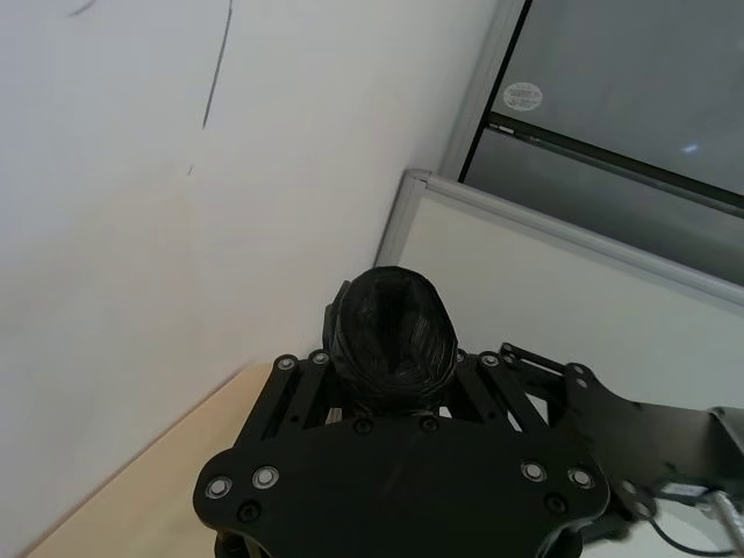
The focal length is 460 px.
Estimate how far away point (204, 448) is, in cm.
37.8
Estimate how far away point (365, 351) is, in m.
0.15
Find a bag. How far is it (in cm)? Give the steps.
Position in the image: (394, 330)
Edges: (336, 370), (448, 316)
Apparent span = √((448 − 336)² + (370 − 316)²) = 124 px
True span ≈ 4.1 cm
Depth = focal length × true span ÷ apparent span = 460 × 4.1 ÷ 124 = 15.2 cm
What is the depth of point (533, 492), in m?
0.10
